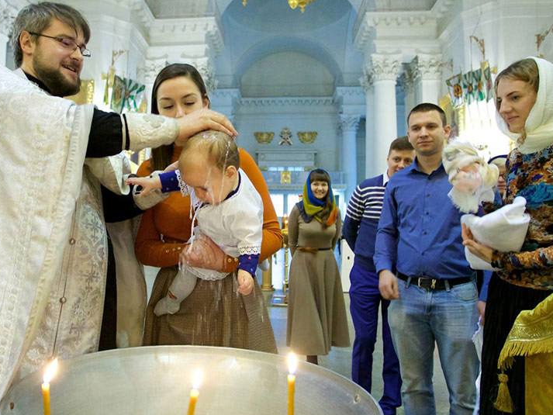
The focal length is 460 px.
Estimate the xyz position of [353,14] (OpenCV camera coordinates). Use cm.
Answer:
(325, -831, 2020)

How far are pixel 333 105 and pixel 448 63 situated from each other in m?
12.2

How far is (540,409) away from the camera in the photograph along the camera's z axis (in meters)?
1.27

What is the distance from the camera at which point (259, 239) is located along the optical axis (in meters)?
1.48

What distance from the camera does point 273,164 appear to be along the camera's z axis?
23.1 m

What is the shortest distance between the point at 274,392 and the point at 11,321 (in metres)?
0.68

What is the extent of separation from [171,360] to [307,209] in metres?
3.31

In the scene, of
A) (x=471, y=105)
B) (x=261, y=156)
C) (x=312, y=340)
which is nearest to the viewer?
(x=312, y=340)

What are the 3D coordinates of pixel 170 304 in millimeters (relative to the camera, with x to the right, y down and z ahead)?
(-370, 336, 1576)

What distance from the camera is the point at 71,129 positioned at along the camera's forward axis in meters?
1.20

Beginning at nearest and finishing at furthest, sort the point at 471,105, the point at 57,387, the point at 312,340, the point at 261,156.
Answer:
the point at 57,387 → the point at 312,340 → the point at 471,105 → the point at 261,156

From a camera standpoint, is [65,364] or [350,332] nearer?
[65,364]

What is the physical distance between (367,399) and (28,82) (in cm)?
123

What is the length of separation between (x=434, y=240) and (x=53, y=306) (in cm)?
158

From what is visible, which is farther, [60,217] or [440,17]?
[440,17]

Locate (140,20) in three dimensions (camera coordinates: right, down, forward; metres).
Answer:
(-3.57, -4.90, 11.88)

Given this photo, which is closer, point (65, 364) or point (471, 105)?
point (65, 364)

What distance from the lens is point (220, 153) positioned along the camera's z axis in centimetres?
134

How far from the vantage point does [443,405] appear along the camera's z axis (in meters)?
2.96

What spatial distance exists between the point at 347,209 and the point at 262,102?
21.0 metres

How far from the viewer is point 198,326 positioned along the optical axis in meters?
1.57

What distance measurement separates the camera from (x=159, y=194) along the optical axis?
57.4 inches

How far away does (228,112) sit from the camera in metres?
21.3
